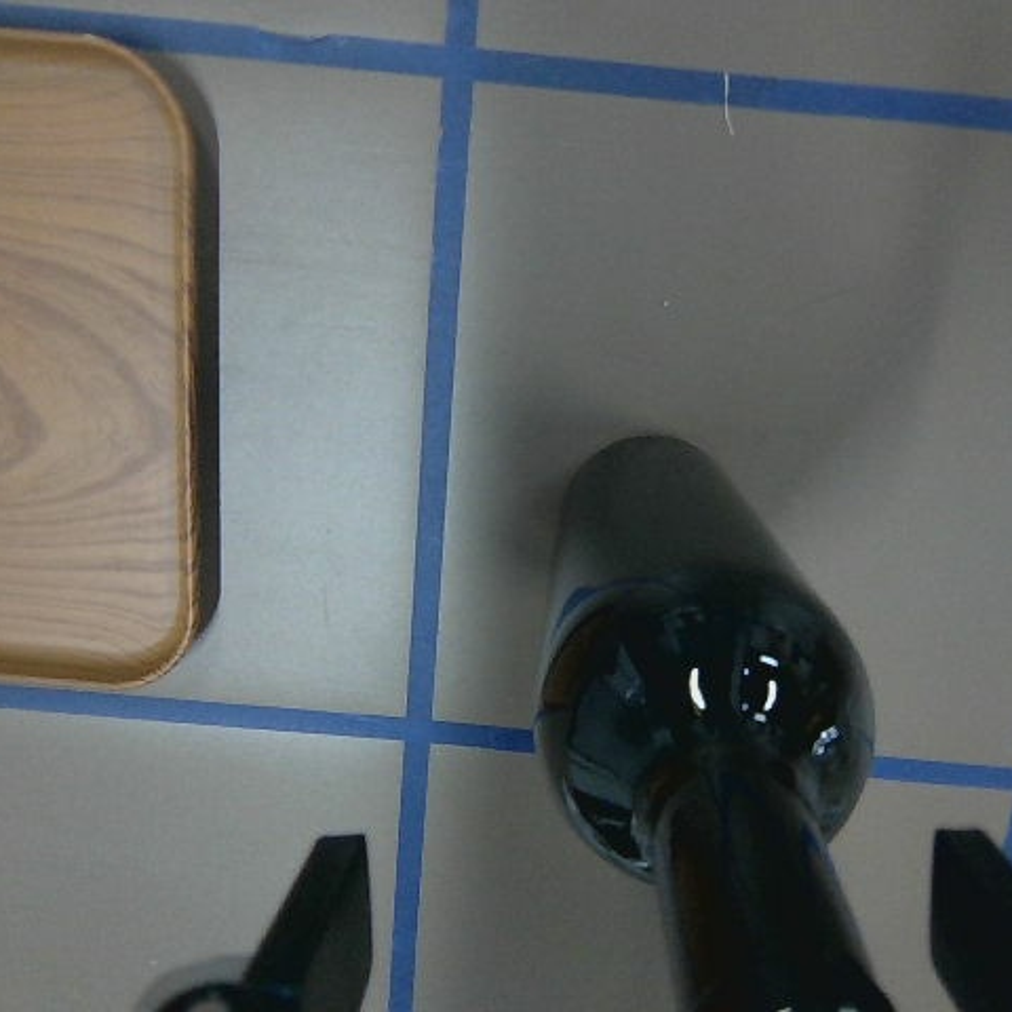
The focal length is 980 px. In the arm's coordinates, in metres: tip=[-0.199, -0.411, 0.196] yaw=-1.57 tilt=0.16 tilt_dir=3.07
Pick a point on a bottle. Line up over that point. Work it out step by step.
Bottle: pixel (703, 635)
Spot straight below the gripper: (644, 859)
Error right in the image ≈ 0.014 m
Error up in the image ≈ 0.023 m
Image right, in the arm's axes = (cos(yaw), sin(yaw)) = (cos(-1.57), sin(-1.57)) = (0.001, -1.000)
Image up, in the arm's axes = (-sin(yaw), cos(yaw)) = (1.000, 0.001)
Move = error right × image right + error up × image up = 0.014 × (0.001, -1.000) + 0.023 × (1.000, 0.001) = (0.023, -0.014) m
New position = tip + move = (-0.199, -0.411) + (0.023, -0.014) = (-0.176, -0.425) m
Distance to move = √(0.023² + (-0.014)²) = 0.027 m
Lined up before the move (within 0.02 m)? 0.027 ≥ 0.02, so no
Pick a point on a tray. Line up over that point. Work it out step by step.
Tray: pixel (17, 359)
Spot straight below the gripper: (644, 859)
Error right in the image ≈ -0.205 m
Error up in the image ≈ 0.060 m
Image right, in the arm's axes = (cos(yaw), sin(yaw)) = (cos(-1.57), sin(-1.57)) = (0.001, -1.000)
Image up, in the arm's axes = (-sin(yaw), cos(yaw)) = (1.000, 0.001)
Move = error right × image right + error up × image up = -0.205 × (0.001, -1.000) + 0.060 × (1.000, 0.001) = (0.060, 0.205) m
New position = tip + move = (-0.199, -0.411) + (0.060, 0.205) = (-0.139, -0.206) m
Distance to move = √(0.060² + 0.205²) = 0.214 m
Lined up before the move (within 0.02 m)? 0.214 ≥ 0.02, so no
